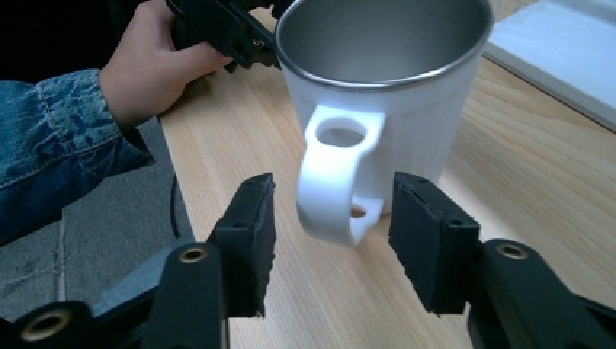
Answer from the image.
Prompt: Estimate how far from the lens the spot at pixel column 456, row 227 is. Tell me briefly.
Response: The depth is 7.1 cm.

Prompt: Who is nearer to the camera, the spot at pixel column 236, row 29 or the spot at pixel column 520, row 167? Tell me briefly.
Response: The spot at pixel column 520, row 167 is the nearer one.

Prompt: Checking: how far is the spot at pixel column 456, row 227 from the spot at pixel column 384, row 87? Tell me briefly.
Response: Close to 7.1 cm.

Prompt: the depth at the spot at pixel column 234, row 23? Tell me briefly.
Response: Around 21.9 cm.

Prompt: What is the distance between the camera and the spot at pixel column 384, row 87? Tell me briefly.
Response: Its depth is about 12.5 cm.

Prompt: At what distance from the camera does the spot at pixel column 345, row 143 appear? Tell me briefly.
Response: Roughly 14.7 cm.

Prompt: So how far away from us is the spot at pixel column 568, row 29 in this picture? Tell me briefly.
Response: I'd estimate 23.1 cm.

